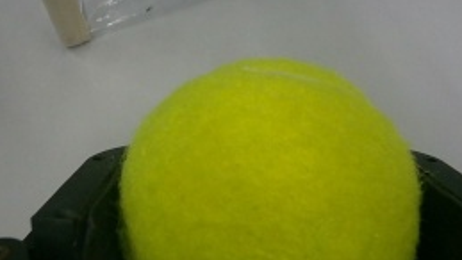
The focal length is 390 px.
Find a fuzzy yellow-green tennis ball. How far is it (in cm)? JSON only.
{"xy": [272, 189], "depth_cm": 6.2}
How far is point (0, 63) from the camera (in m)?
0.149
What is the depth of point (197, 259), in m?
0.065
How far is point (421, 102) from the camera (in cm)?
13.7
